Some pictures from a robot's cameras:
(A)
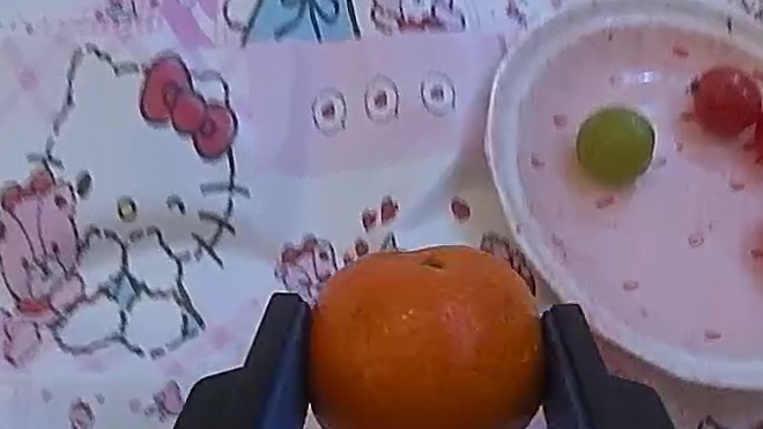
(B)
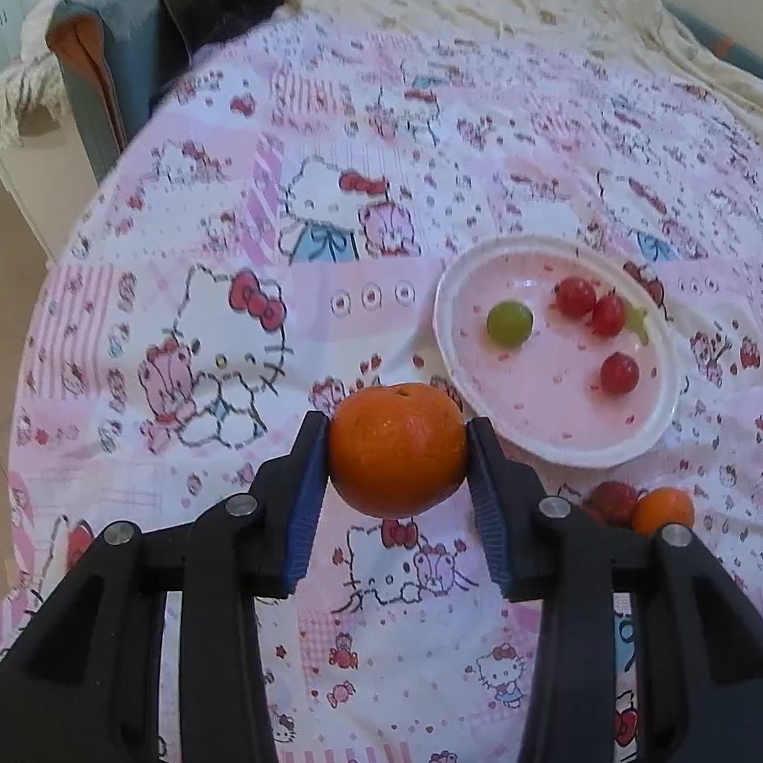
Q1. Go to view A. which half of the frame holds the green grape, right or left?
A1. right

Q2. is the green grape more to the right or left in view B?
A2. right

